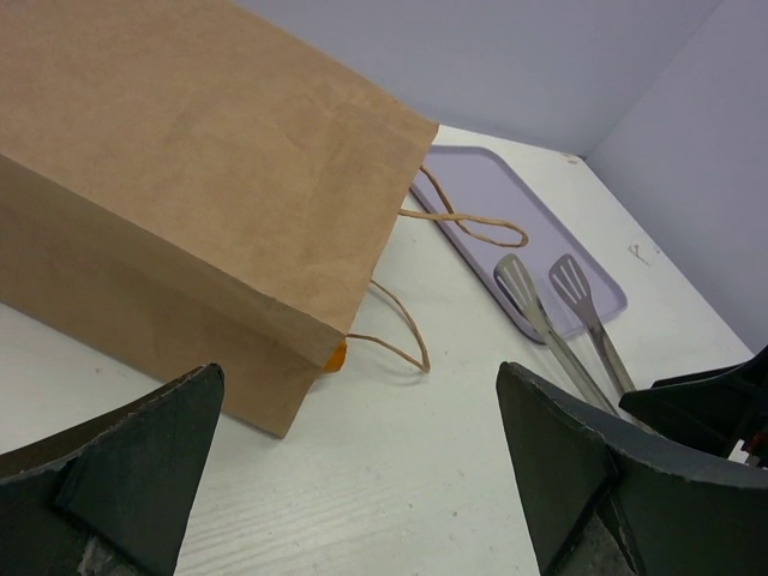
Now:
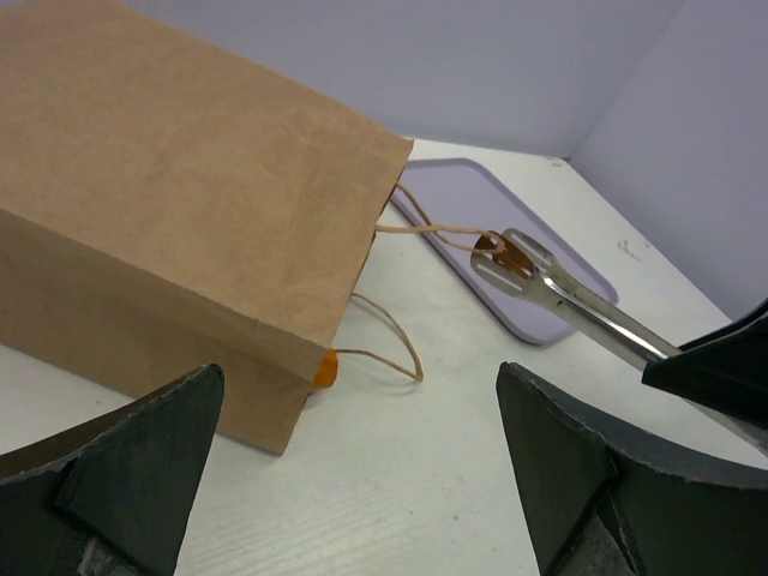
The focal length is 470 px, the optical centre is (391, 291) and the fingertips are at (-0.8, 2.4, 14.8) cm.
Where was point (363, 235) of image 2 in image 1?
[386, 218]
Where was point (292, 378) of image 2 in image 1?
[301, 361]
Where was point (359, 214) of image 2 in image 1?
[383, 195]
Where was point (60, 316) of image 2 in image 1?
[64, 277]
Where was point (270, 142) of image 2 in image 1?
[294, 112]
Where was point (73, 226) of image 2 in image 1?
[85, 183]
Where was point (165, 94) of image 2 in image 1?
[187, 51]
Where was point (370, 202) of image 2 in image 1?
[395, 184]
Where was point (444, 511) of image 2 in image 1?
[444, 506]
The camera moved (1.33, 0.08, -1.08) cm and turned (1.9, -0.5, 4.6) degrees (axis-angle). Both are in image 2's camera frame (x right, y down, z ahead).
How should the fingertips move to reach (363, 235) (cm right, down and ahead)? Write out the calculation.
In image 1: (386, 218)
Lens distortion: small
Corrected for the turn = (386, 218) rotated by (-1.9, 0.5, -4.6) degrees = (385, 234)
Parallax in x = 385 - 363 = 22 px
Pixels from centre = 385 - 391 = -6 px
Depth = (focal length * move right - pixels from centre * move ahead) / parallax = (470 * 1.33 - (-6) * (-1.08)) / 22 = (625.1 - 6.48) / 22 = 618.62 / 22 = 28.1 cm
Right of the camera = (x - centre x) * depth / focal length = (363 - 391) * 28.1 / 470 = -1.7 cm
Down from the camera = (y - centre y) * depth / focal length = (235 - 291) * 28.1 / 470 = -3.3 cm
Offset = (right, down, depth) - fingertips = (-1.7, -3.3, 28.1) - (-0.8, 2.4, 14.8) = (-0.9, -5.7, 13.3) cm
Is that point where the fingertips would close? no
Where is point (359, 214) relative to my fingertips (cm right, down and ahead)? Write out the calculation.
In image 1: (383, 195)
Lens distortion: small
Corrected for the turn = (383, 195) rotated by (-1.9, 0.5, -4.6) degrees = (380, 212)
Parallax in x = 380 - 359 = 21 px
Pixels from centre = 380 - 391 = -11 px
Depth = (focal length * move right - pixels from centre * move ahead) / parallax = (470 * 1.33 - (-11) * (-1.08)) / 21 = (625.1 - 11.88) / 21 = 613.22 / 21 = 29.2 cm
Right of the camera = (x - centre x) * depth / focal length = (359 - 391) * 29.2 / 470 = -2.0 cm
Down from the camera = (y - centre y) * depth / focal length = (214 - 291) * 29.2 / 470 = -4.8 cm
Offset = (right, down, depth) - fingertips = (-2.0, -4.8, 29.2) - (-0.8, 2.4, 14.8) = (-1.2, -7.2, 14.4) cm
Is that point where the fingertips would close? no
